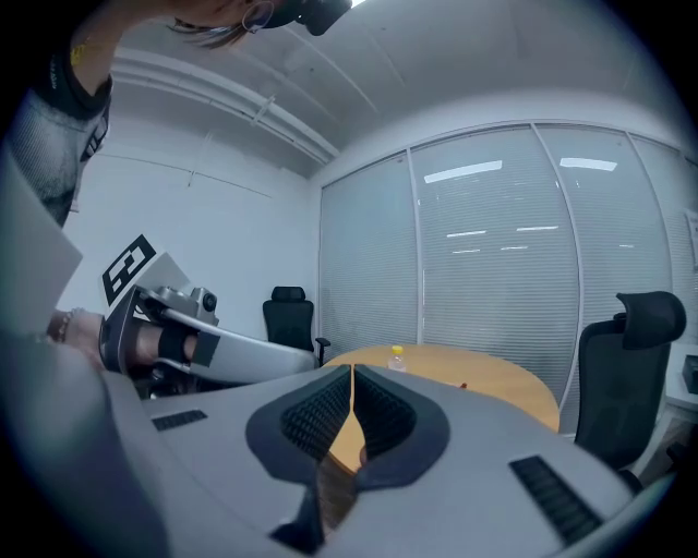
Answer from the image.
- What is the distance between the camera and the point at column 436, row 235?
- approximately 110.0 centimeters
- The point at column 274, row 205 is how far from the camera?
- approximately 165.5 centimeters
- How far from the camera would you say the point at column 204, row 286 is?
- approximately 116.1 centimeters
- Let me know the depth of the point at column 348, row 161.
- approximately 166.5 centimeters
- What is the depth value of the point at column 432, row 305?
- approximately 110.5 centimeters
